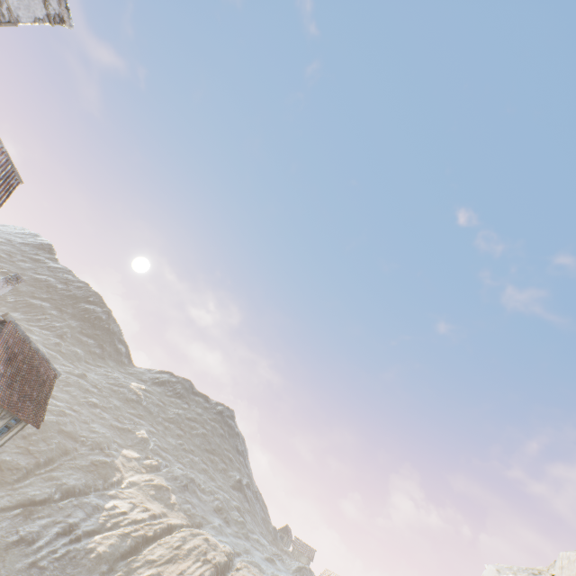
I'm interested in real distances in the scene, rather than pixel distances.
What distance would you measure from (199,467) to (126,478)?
3261 cm

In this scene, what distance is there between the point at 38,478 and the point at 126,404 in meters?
45.4

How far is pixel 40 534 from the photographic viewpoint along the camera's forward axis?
2962cm

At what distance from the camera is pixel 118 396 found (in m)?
79.1

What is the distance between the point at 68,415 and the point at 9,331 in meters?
48.9

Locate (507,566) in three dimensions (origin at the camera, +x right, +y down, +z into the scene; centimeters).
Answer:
(1422, 1807, 1869)

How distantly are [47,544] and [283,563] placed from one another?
52.8 meters

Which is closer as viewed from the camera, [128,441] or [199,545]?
[199,545]

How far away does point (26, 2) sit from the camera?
1145cm

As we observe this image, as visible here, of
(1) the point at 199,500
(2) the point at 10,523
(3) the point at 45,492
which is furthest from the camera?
(1) the point at 199,500

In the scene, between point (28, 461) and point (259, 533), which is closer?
point (28, 461)

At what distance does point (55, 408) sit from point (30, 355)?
4527 cm

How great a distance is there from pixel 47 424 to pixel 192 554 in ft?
97.4

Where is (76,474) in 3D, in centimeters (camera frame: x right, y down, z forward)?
(-2997, 2640, 4072)

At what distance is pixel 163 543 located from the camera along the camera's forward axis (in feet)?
126

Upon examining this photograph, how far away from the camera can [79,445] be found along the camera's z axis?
156 ft

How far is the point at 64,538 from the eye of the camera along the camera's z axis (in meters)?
31.1

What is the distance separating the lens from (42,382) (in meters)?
19.4

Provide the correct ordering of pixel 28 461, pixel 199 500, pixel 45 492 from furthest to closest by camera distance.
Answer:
1. pixel 199 500
2. pixel 28 461
3. pixel 45 492

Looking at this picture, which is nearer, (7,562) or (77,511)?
(7,562)

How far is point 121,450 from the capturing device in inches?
2232

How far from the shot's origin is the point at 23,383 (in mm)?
17328

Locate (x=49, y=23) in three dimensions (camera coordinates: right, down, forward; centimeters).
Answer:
(-1020, -1132, 1234)
